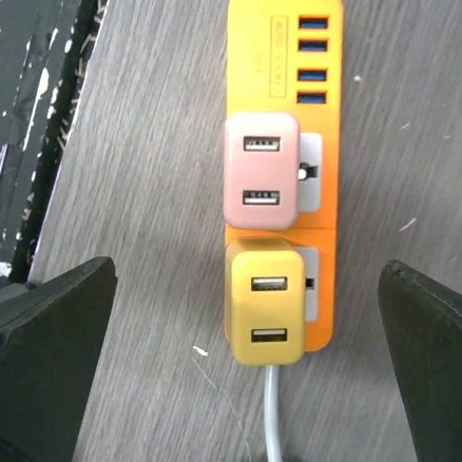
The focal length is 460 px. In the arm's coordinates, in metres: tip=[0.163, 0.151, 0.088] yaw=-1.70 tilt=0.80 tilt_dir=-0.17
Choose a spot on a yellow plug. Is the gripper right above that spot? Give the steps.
Yellow plug: at (265, 303)
Going straight down, the gripper lands at: (242, 267)
Gap right in the image ~ 0.008 m
Gap up in the image ~ -0.013 m
Image right, in the arm's axes = (cos(yaw), sin(yaw)) = (cos(-1.70), sin(-1.70)) = (-0.129, -0.992)
Image up, in the arm's axes = (-sin(yaw), cos(yaw)) = (0.992, -0.129)
Move = gap right * image right + gap up * image up = 0.008 * (-0.129, -0.992) + (-0.013) * (0.992, -0.129) = (-0.014, -0.006) m
Goal = tip + move = (0.163, 0.151) + (-0.014, -0.006) = (0.149, 0.145) m
Distance to move = sqrt((-0.014)**2 + (-0.006)**2) = 0.015 m
Lined up (within 0.02 m)? 0.015 < 0.02, so yes
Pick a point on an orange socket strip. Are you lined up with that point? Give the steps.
Orange socket strip: at (286, 18)
Going straight down, the gripper lands at: (242, 267)
Gap right in the image ~ 0.020 m
Gap up in the image ~ 0.096 m
Image right, in the arm's axes = (cos(yaw), sin(yaw)) = (cos(-1.70), sin(-1.70)) = (-0.129, -0.992)
Image up, in the arm's axes = (-sin(yaw), cos(yaw)) = (0.992, -0.129)
Move = gap right * image right + gap up * image up = 0.020 * (-0.129, -0.992) + 0.096 * (0.992, -0.129) = (0.093, -0.032) m
Goal = tip + move = (0.163, 0.151) + (0.093, -0.032) = (0.256, 0.119) m
Distance to move = sqrt(0.093**2 + (-0.032)**2) = 0.098 m
Lined up (within 0.02 m)? 0.098 >= 0.02, so no
